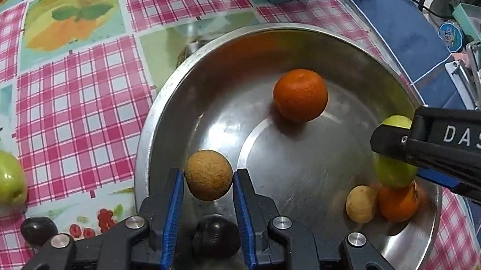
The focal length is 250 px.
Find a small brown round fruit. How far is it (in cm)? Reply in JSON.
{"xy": [208, 171], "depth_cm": 11.7}
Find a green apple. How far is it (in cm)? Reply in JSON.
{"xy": [1, 174], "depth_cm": 12.0}
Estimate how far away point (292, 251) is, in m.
0.061
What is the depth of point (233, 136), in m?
0.177
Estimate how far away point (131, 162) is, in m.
0.165
